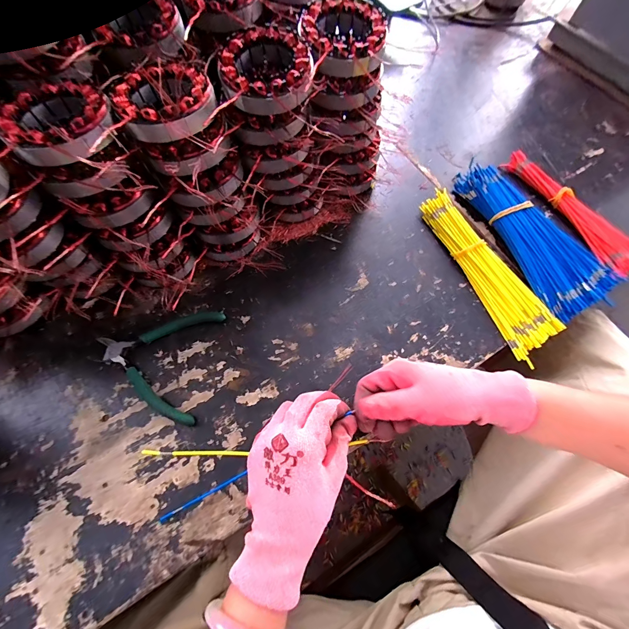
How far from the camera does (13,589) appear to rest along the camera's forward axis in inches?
10.45

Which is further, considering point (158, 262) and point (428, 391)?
point (158, 262)

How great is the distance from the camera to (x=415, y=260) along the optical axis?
0.42 m

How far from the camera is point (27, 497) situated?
0.968 feet

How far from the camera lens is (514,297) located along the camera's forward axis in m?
0.38

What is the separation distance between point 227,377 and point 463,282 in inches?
12.87

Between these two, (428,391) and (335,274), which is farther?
(335,274)

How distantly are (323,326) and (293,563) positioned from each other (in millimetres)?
230

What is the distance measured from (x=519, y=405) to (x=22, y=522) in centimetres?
46.1

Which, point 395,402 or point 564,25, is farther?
point 564,25

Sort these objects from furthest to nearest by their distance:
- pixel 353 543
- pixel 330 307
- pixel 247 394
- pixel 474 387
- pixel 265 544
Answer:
pixel 353 543
pixel 330 307
pixel 247 394
pixel 474 387
pixel 265 544

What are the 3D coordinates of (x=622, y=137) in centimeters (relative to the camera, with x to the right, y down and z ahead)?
(53.7, -30.9, 52.7)

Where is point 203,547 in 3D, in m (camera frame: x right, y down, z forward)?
(-0.103, 0.215, 0.280)

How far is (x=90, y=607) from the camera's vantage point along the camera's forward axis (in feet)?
0.86

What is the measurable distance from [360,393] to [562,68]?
788mm

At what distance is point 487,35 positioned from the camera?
63.9 cm

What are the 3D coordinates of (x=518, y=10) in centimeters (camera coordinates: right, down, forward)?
(48.1, -71.6, 71.2)

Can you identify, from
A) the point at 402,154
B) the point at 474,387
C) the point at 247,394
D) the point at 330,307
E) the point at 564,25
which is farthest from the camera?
the point at 564,25

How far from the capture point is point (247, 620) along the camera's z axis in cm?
20.8

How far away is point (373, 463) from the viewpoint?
81.4cm

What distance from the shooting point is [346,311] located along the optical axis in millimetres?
386

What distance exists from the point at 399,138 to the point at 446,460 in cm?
78.1

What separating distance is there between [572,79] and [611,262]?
441 mm
